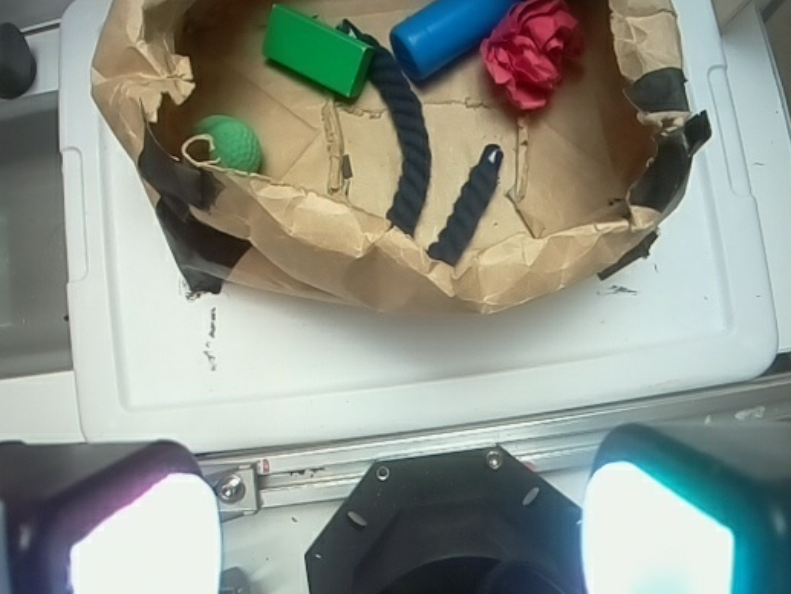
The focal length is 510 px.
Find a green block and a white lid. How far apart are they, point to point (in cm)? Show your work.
Green block: pixel (319, 49), depth ~ 28.9 cm
White lid: pixel (426, 349), depth ~ 30.1 cm
Difference in the image plane ~ 18.6 cm
Depth difference = 30.1 - 28.9 = 1.2 cm
Distance = sqrt(difference in the image plane**2 + depth difference**2) = sqrt(18.6**2 + 1.2**2) = 18.6 cm
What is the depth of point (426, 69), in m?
0.290
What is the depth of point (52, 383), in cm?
32.0
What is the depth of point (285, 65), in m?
0.298
